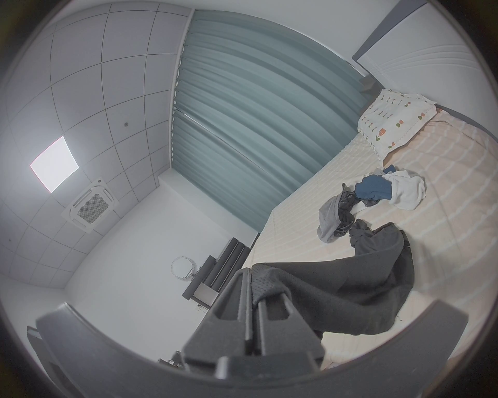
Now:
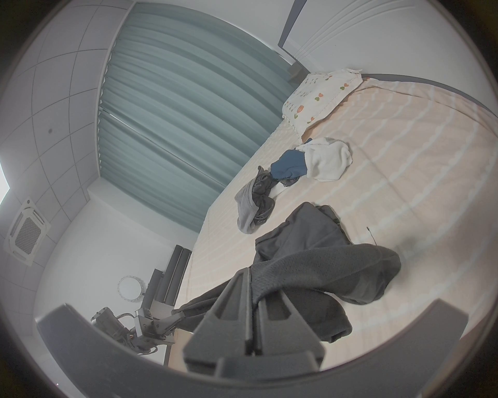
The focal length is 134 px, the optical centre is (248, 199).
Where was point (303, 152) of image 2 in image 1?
[389, 182]
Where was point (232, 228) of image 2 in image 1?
[305, 234]
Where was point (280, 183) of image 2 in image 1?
[362, 202]
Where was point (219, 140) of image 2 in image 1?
[291, 146]
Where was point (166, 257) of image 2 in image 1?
[221, 247]
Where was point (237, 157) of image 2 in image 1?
[308, 163]
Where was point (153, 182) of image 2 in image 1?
[222, 178]
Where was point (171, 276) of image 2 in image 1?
[222, 265]
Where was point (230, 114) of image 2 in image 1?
[303, 122]
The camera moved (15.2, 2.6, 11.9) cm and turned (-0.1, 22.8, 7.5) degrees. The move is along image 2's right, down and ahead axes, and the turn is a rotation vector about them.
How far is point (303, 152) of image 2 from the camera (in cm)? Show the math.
In image 1: (389, 182)
Lens distortion: too large to triangulate
Depth ≈ 37.4 cm
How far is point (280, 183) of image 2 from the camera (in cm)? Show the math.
In image 1: (362, 202)
Lens distortion: too large to triangulate
Depth ≈ 54.7 cm
